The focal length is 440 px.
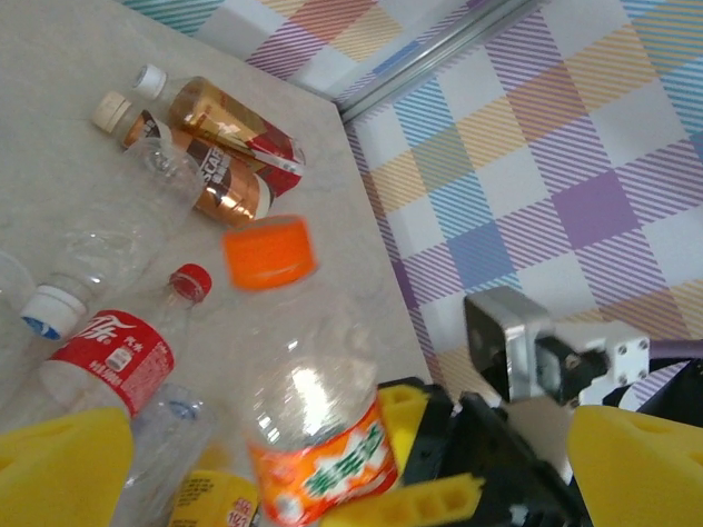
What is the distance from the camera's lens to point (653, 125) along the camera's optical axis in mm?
581

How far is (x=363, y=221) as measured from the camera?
690 mm

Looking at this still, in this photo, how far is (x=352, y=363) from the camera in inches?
6.01

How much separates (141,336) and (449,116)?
0.62 m

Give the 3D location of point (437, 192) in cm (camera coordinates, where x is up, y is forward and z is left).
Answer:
(12.0, 74.7, -14.7)

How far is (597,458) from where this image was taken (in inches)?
3.33

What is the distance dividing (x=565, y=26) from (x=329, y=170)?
1.313ft

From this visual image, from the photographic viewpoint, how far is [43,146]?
32.5 cm

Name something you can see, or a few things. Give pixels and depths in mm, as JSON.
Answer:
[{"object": "yellow-labelled bottle", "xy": [211, 497], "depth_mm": 279}, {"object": "orange cap", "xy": [269, 252], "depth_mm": 144}, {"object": "orange label", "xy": [324, 463], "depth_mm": 151}]

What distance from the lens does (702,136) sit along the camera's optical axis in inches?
21.82

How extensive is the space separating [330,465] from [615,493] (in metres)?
0.10

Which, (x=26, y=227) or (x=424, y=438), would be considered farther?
(x=26, y=227)

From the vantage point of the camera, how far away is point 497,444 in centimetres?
19.9

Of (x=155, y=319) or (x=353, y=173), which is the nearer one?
(x=155, y=319)

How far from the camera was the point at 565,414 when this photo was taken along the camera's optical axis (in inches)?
7.45

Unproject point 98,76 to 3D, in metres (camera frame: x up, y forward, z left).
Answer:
(0.169, 0.388, 0.229)

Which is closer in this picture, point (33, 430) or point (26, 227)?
point (33, 430)

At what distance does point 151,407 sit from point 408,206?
0.58 meters
